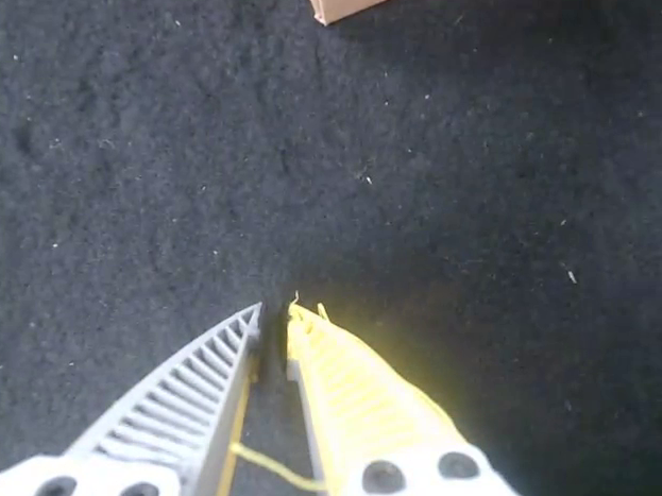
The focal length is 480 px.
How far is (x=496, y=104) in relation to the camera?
139 mm

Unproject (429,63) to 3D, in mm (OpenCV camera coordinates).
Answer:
(29, -54, 142)

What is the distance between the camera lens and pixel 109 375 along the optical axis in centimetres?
14.6

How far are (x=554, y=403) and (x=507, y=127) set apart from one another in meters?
0.076

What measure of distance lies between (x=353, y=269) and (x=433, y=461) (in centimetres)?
7.0

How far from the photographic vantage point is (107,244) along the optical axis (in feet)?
0.488

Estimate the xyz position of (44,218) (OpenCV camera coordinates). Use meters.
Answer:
(-0.091, -0.009, 0.152)

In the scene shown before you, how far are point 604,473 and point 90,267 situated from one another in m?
0.157

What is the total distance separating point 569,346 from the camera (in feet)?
0.436

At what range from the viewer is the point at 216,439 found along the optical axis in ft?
0.285

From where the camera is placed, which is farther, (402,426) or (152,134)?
(152,134)

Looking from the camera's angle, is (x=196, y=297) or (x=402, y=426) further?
(x=196, y=297)

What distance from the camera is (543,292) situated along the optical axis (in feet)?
0.441

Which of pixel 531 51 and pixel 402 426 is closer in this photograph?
pixel 402 426

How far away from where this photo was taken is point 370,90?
143 mm

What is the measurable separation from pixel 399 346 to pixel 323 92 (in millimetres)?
78

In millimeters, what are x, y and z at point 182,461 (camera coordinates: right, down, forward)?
(-24, 35, 78)

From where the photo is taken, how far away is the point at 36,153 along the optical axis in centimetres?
15.3

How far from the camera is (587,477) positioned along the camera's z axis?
0.131 metres

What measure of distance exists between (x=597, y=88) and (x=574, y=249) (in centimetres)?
4.5

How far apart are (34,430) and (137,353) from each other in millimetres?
41
